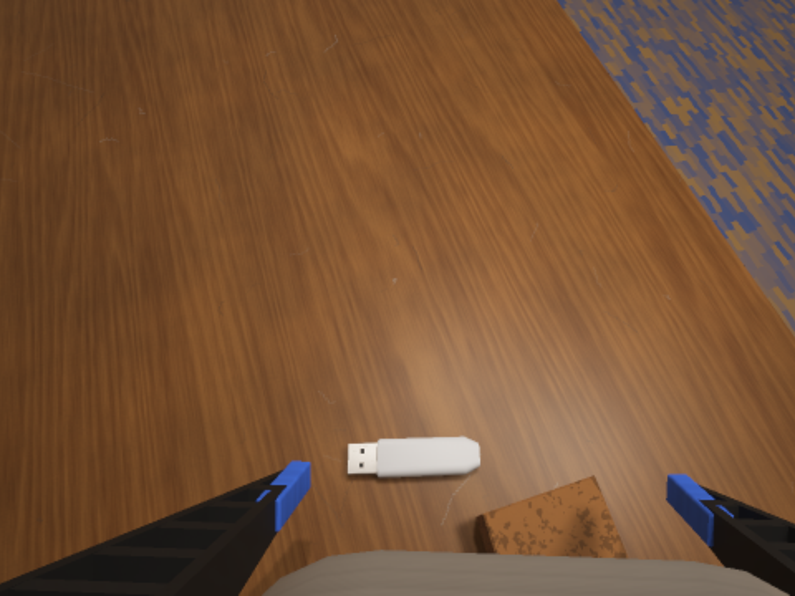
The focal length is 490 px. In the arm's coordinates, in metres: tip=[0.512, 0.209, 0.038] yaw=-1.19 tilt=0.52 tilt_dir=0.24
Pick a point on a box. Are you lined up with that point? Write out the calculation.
Box: at (555, 525)
Going straight down, the gripper lands at: (466, 498)
Error right in the picture ≈ 0.030 m
Error up in the picture ≈ -0.010 m
Picture right, in the arm's axes = (cos(yaw), sin(yaw)) = (cos(-1.19), sin(-1.19)) = (0.372, -0.928)
Picture up, in the arm's axes = (-sin(yaw), cos(yaw)) = (0.928, 0.372)
Move = error right × picture right + error up × picture up = 0.030 × (0.372, -0.928) + (-0.010) × (0.928, 0.372) = (0.002, -0.032) m
Goal = tip + move = (0.512, 0.209) + (0.002, -0.032) = (0.514, 0.177) m
Distance to move = √(0.002² + (-0.032)²) = 0.032 m
Lined up (within 0.02 m)? 0.032 ≥ 0.02, so no
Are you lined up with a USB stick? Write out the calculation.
USB stick: at (414, 457)
Going straight down, the gripper lands at: (466, 498)
Error right in the picture ≈ -0.022 m
Error up in the picture ≈ 0.014 m
Picture right, in the arm's axes = (cos(yaw), sin(yaw)) = (cos(-1.19), sin(-1.19)) = (0.372, -0.928)
Picture up, in the arm's axes = (-sin(yaw), cos(yaw)) = (0.928, 0.372)
Move = error right × picture right + error up × picture up = -0.022 × (0.372, -0.928) + 0.014 × (0.928, 0.372) = (0.005, 0.026) m
Goal = tip + move = (0.512, 0.209) + (0.005, 0.026) = (0.517, 0.235) m
Distance to move = √(0.005² + 0.026²) = 0.026 m
Lined up (within 0.02 m)? 0.026 ≥ 0.02, so no
